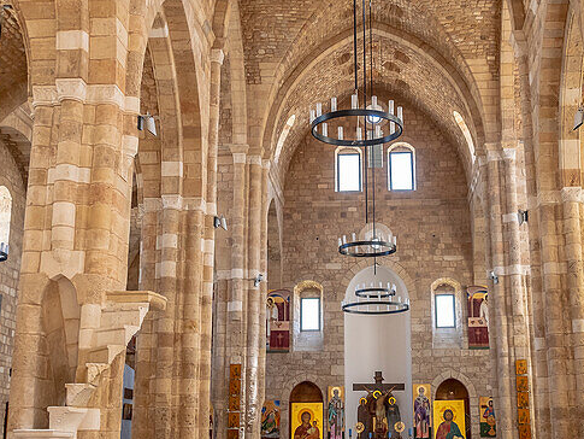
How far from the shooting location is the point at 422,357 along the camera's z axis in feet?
96.3

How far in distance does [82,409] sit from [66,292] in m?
1.49

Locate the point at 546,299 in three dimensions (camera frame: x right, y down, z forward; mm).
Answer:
(4699, 1481, 14975)

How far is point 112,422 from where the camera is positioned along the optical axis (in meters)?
10.8

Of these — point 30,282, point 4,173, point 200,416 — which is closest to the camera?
point 30,282

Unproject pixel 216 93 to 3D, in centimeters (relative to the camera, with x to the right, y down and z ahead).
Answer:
(-158, -266, 1756)

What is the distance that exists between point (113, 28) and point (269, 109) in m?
13.0

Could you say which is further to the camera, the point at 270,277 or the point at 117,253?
the point at 270,277

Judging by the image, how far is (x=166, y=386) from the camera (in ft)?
50.9

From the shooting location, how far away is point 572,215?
1499 cm

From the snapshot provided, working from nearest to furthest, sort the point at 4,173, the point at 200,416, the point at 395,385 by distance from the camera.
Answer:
1. the point at 200,416
2. the point at 4,173
3. the point at 395,385

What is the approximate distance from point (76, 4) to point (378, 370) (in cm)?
2260

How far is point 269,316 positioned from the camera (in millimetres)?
30182

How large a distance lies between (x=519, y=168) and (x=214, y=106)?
360 inches

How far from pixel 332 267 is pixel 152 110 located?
48.5ft

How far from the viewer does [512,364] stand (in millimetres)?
21384

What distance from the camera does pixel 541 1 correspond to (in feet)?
49.8

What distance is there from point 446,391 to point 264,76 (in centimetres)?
1317

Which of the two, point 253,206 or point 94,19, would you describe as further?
point 253,206

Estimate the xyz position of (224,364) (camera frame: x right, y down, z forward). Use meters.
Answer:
(-1.77, 3.87, 22.30)

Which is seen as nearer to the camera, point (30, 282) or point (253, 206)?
point (30, 282)

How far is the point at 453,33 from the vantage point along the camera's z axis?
22827 mm

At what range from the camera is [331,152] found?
31.7m
